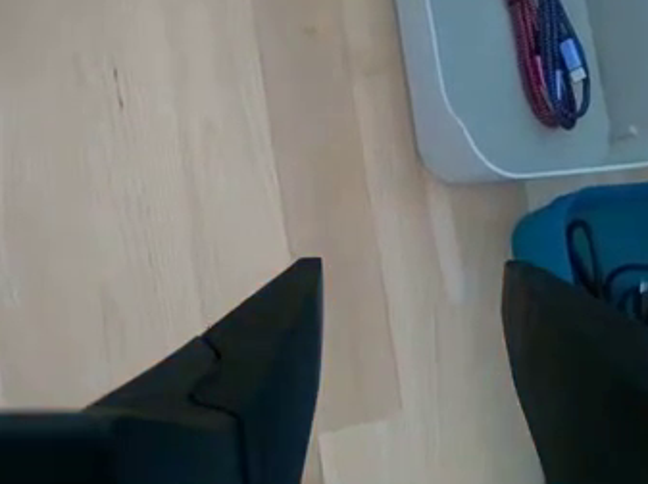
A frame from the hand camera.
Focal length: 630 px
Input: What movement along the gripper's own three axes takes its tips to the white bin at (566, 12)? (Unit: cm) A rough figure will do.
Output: right by 12, up by 2, forward by 30
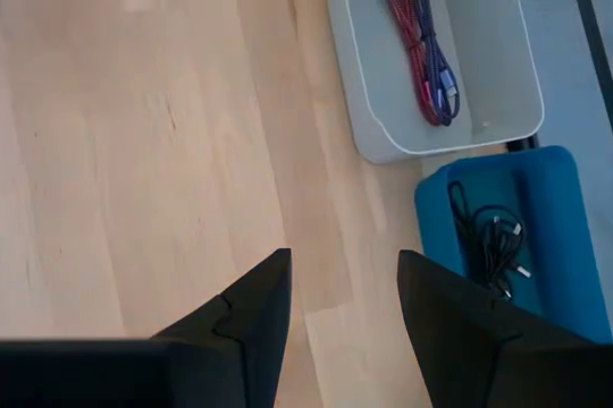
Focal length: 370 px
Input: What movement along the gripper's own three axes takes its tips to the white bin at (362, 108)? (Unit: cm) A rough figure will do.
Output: right by 3, up by 2, forward by 21
